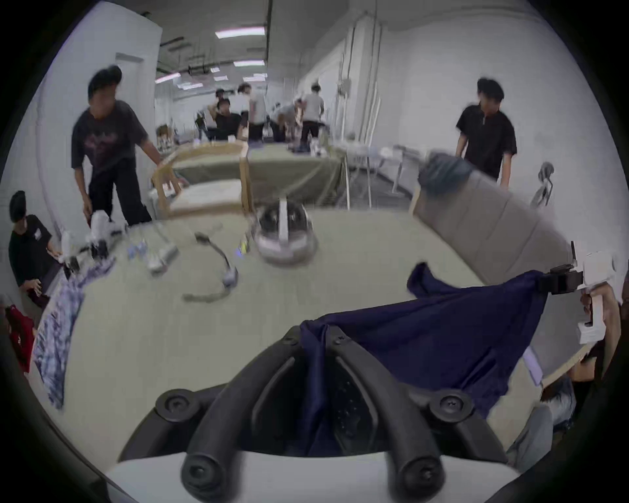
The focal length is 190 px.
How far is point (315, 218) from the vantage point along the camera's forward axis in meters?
0.805

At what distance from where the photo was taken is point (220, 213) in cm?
91.8

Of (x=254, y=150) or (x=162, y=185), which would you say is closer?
(x=162, y=185)

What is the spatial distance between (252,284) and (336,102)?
14.415 feet

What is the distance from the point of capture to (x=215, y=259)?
542 millimetres

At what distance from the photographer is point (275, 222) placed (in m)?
0.601

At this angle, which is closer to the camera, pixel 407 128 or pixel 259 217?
pixel 259 217

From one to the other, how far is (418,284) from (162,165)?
4.524 ft

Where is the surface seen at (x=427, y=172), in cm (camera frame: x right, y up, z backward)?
(52.2, 36.9, -71.6)

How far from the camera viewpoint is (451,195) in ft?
2.259

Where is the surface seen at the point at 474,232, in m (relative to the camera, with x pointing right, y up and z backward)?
(0.676, 0.082, -0.595)

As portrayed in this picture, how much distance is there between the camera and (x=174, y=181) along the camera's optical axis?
3.158ft

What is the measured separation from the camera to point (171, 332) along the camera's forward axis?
0.333m

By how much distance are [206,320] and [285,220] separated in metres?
0.371

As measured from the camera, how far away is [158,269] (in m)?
0.464

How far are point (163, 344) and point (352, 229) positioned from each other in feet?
2.449

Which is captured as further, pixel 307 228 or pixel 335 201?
pixel 335 201

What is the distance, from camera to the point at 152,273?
1.499ft

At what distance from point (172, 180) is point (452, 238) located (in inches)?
64.91

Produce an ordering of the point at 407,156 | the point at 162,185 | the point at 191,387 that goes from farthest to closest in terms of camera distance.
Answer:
the point at 407,156, the point at 162,185, the point at 191,387

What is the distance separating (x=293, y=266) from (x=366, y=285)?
224 mm

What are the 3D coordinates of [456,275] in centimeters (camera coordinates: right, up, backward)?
(55.7, -9.4, -59.5)

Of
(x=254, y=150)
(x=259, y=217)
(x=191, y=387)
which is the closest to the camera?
(x=191, y=387)
